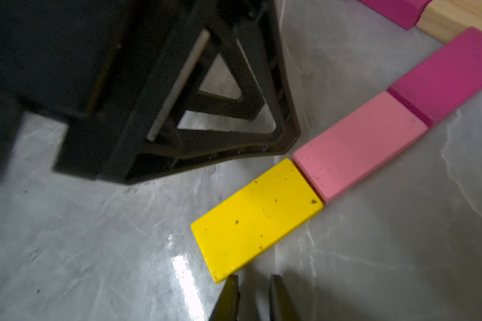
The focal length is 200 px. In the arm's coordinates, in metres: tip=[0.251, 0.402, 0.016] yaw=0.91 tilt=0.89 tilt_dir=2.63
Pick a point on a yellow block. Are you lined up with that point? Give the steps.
Yellow block: at (257, 217)
Going straight down, the gripper lands at: (257, 285)
Error right in the image: about 0.003 m
Error up in the image: about 0.029 m
Image right, in the arm's axes = (cos(yaw), sin(yaw)) = (cos(0.91), sin(0.91)) = (0.614, 0.790)
Image up, in the arm's axes = (-sin(yaw), cos(yaw)) = (-0.790, 0.614)
Move = error right * image right + error up * image up = 0.003 * (0.614, 0.790) + 0.029 * (-0.790, 0.614) = (-0.021, 0.020) m
Target = tip + move = (0.251, 0.402) + (-0.021, 0.020) = (0.230, 0.422) m
Distance to move = sqrt((-0.021)^2 + 0.020^2) = 0.029 m
Lined up (within 0.02 m)? 0.029 >= 0.02, so no
